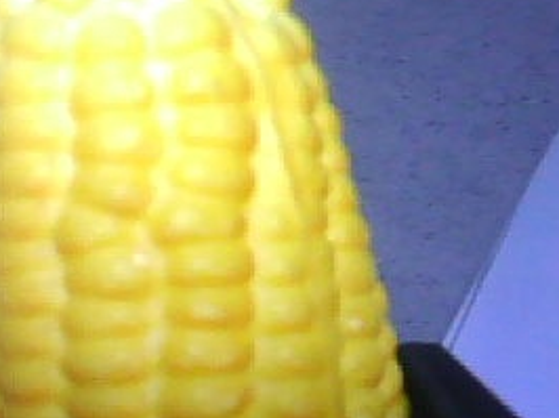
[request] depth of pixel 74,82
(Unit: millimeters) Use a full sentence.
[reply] From the lens, pixel 74,82 is about 87 mm away.
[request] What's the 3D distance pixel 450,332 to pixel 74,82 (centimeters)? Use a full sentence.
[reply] The actual distance between pixel 450,332 and pixel 74,82 is close to 44.6 cm.
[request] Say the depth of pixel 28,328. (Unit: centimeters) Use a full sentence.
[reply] The depth of pixel 28,328 is 8.7 cm.
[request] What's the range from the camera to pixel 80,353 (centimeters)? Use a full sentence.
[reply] The range from the camera to pixel 80,353 is 8.5 cm.
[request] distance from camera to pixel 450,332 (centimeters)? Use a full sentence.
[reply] Measured from the camera, pixel 450,332 is 51.6 cm away.
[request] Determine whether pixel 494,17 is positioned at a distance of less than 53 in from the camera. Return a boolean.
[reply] true
